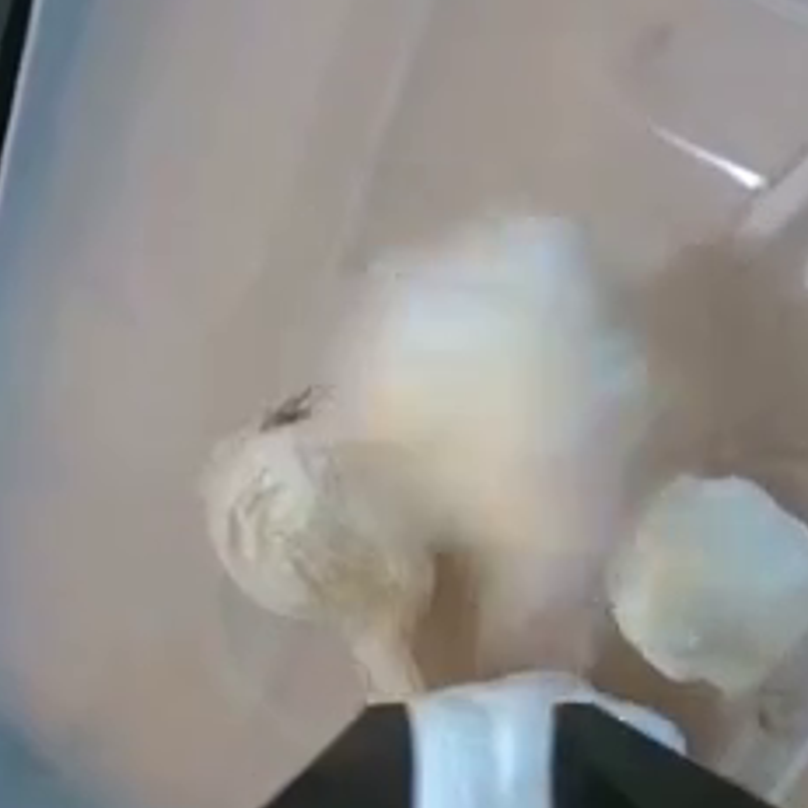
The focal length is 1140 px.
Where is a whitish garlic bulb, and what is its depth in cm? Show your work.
Pixel: (722, 571)
Endpoints: (636, 518), (792, 648)
Span in the image = √((792 − 636)² + (648 − 518)²) = 203 px
Real span ≈ 3.4 cm
Depth = focal length × real span / span in the image = 1140 × 3.4 / 203 = 19.1 cm
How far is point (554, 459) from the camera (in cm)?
20.2
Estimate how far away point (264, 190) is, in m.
0.234
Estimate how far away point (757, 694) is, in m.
0.206
